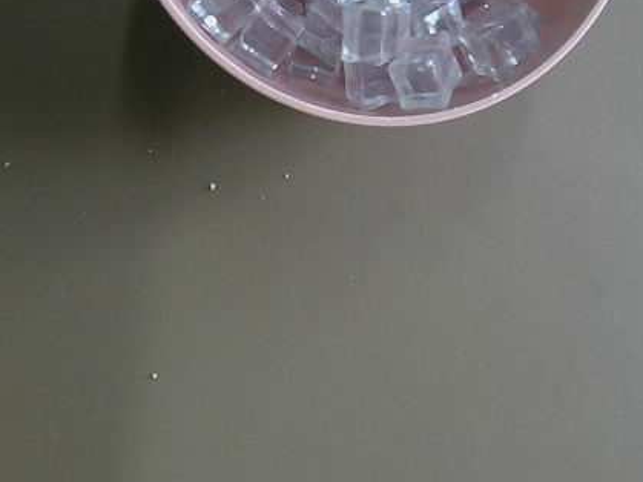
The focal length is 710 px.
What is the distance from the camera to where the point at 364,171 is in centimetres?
36.3

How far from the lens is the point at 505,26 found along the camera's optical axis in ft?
0.915

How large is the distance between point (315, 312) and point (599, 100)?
0.186m

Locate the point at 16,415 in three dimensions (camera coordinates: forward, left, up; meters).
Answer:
(0.358, 0.151, -0.086)

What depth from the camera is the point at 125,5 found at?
1.144 ft

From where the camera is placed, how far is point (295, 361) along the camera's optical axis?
0.366 m

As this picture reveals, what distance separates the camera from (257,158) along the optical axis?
0.358 m

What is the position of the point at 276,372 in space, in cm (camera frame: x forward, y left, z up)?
(36.6, 2.3, -6.7)

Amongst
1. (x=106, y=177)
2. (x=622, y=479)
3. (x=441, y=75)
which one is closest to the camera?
(x=441, y=75)

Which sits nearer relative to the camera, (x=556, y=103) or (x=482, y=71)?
(x=482, y=71)

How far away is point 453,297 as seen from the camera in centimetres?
37.0

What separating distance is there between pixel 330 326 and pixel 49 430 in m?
0.149

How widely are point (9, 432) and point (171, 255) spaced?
118 mm

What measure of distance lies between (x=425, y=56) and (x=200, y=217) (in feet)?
0.475

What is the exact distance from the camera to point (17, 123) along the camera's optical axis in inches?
13.73

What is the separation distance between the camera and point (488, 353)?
0.374 m

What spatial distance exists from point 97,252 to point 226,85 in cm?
10.5

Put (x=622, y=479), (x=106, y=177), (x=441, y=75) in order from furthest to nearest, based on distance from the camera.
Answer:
1. (x=622, y=479)
2. (x=106, y=177)
3. (x=441, y=75)

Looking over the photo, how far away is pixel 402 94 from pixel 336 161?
85 mm

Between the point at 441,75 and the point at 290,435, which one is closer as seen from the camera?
the point at 441,75

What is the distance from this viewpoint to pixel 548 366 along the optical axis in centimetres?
37.6

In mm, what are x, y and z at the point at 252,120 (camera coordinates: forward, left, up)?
(357, 35, 61)

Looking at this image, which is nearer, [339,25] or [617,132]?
[339,25]
